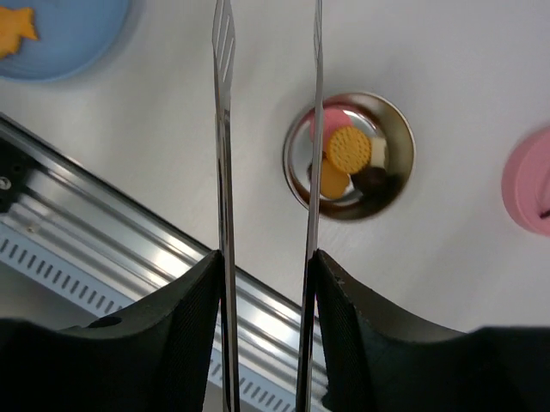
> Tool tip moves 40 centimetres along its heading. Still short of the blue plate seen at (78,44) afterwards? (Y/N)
N.
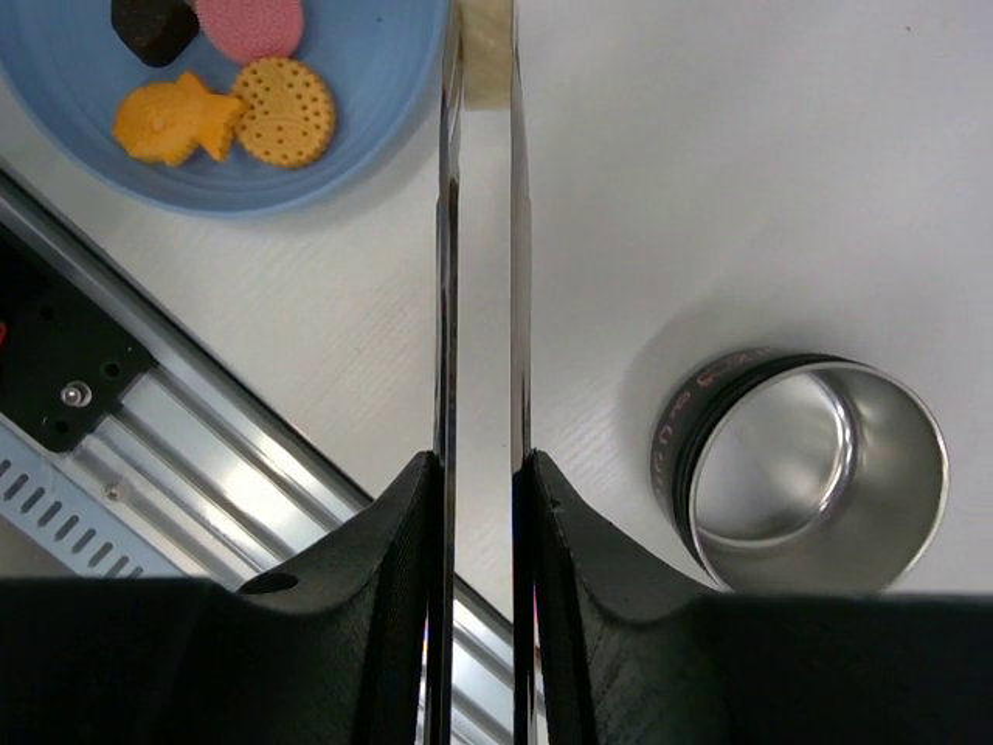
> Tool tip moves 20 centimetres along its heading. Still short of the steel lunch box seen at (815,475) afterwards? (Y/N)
N.
